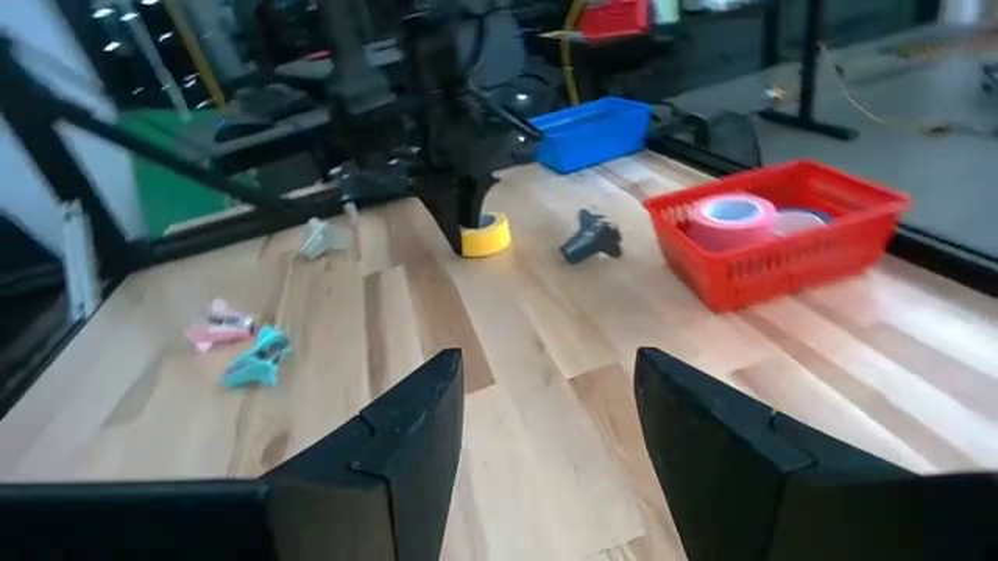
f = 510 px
Operator: How far laterally do the gripper fingers have to travel to be aligned with the pink tape roll seen at 733,217?
Robot: Relative to the jaws, the side-to-side position of the pink tape roll seen at 733,217 is 16.5 centimetres to the right.
Operator: The yellow tape roll seen at 487,240 — how far ahead of the fingertips along the approach axis?
Robot: The gripper's remaining advance to be level with the yellow tape roll seen at 487,240 is 39.7 centimetres.
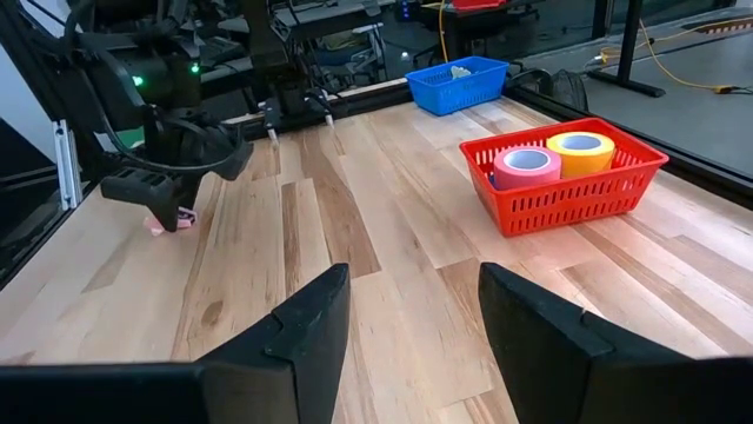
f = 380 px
Operator: How far laterally do the gripper fingers have to travel to be aligned with the pink roll seen at 526,165?
Robot: Relative to the jaws, the side-to-side position of the pink roll seen at 526,165 is 12.6 centimetres to the right.
Operator: The pink roll seen at 526,165 — how far ahead of the fingertips along the approach axis?
Robot: The gripper's remaining advance to be level with the pink roll seen at 526,165 is 25.8 centimetres.
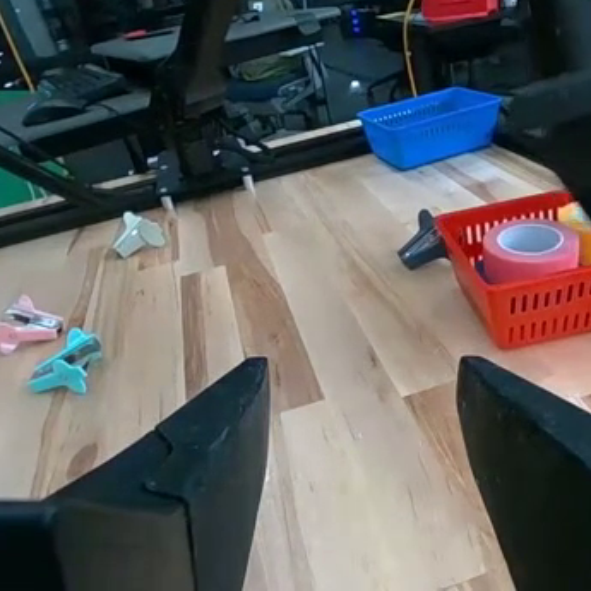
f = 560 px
Operator: How far laterally do the gripper fingers have to travel to be aligned with the pink tape roll seen at 531,247?
Robot: Relative to the jaws, the side-to-side position of the pink tape roll seen at 531,247 is 13.2 centimetres to the right.
Operator: The pink tape roll seen at 531,247 — how far ahead of the fingertips along the approach axis?
Robot: The gripper's remaining advance to be level with the pink tape roll seen at 531,247 is 25.8 centimetres.
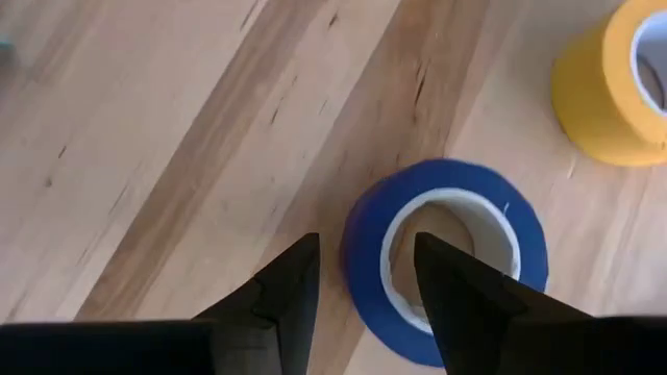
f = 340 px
Operator: How far laterally do the gripper fingers have to travel to be aligned with the blue tape roll seen at 434,175?
Robot: Relative to the jaws, the side-to-side position of the blue tape roll seen at 434,175 is 1.8 centimetres to the right.
Operator: The yellow roll seen at 610,113 — how far ahead of the fingertips along the approach axis?
Robot: The gripper's remaining advance to be level with the yellow roll seen at 610,113 is 2.1 centimetres.
